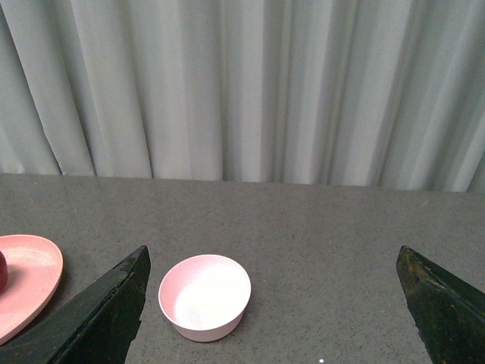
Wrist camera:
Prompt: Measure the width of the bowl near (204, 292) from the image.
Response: 12.1cm

